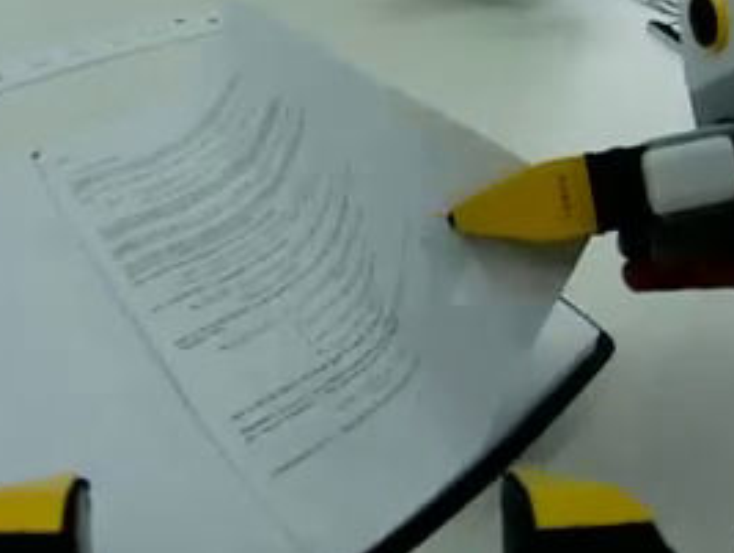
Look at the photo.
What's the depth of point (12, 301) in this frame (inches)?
Roughly 9.5 inches from the viewpoint.
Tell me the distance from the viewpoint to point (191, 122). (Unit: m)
0.373 meters, roughly.
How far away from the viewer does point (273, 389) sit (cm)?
I'd estimate 23.6 centimeters.
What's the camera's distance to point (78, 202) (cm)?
It's 29.8 centimeters away.
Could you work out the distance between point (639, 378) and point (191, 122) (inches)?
Estimated: 12.7 inches.
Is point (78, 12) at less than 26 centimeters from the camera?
Nope.
